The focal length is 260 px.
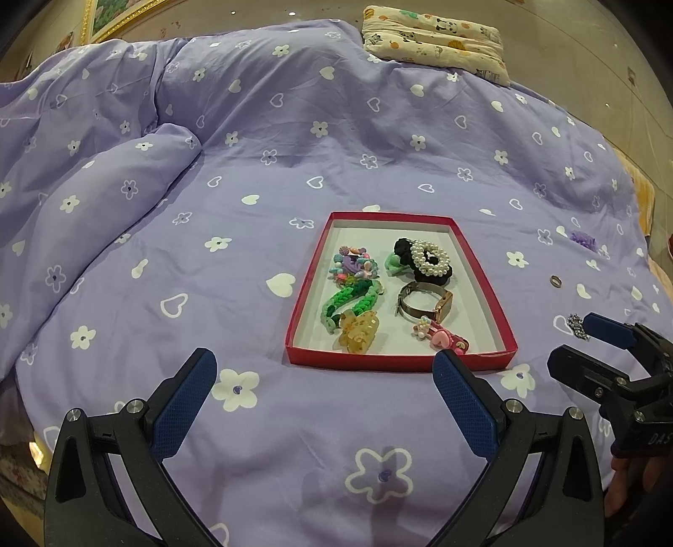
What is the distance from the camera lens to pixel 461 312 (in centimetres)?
26.3

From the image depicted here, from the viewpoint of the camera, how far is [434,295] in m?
0.291

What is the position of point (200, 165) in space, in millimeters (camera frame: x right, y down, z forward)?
(-333, -299, 598)

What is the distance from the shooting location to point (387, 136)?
1.764 feet

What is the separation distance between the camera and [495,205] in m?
0.477

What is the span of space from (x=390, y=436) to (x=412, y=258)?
0.216 m

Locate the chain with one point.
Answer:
(575, 325)

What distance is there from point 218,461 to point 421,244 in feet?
1.061

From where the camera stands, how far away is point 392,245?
0.388 metres

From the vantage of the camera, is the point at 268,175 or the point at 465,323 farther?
the point at 268,175

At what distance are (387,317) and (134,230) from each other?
50.3cm

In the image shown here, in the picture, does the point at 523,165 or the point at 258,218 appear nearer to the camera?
the point at 258,218

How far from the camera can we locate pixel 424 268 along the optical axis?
29.0 centimetres

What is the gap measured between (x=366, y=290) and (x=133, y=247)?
16.15 inches

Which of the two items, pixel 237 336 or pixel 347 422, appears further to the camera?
pixel 237 336

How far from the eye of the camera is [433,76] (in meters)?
0.496

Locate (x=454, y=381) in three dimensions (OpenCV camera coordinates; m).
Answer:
(0.049, 0.040, 0.084)

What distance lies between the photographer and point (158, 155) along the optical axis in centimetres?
47.7
